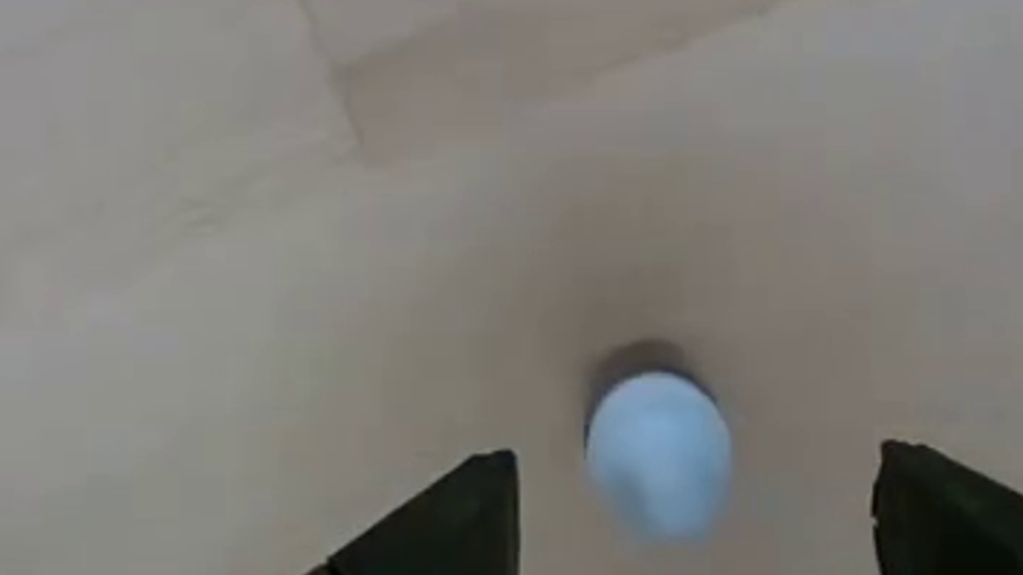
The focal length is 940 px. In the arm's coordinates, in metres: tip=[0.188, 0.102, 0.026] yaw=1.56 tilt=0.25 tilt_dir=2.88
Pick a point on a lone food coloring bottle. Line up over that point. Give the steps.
Lone food coloring bottle: at (657, 452)
Where the gripper would land: (674, 439)
Error right in the image ~ -0.003 m
Error up in the image ~ -0.001 m
Image right, in the arm's axes = (cos(yaw), sin(yaw)) = (cos(1.56), sin(1.56)) = (0.011, 1.000)
Image up, in the arm's axes = (-sin(yaw), cos(yaw)) = (-1.000, 0.011)
Move = error right * image right + error up * image up = -0.003 * (0.011, 1.000) + (-0.001) * (-1.000, 0.011) = (0.001, -0.003) m
New position = tip + move = (0.188, 0.102) + (0.001, -0.003) = (0.189, 0.099) m
Length of the move = sqrt(0.001**2 + (-0.003)**2) = 0.003 m
Lined up before the move (within 0.02 m)? 0.003 < 0.02, so yes
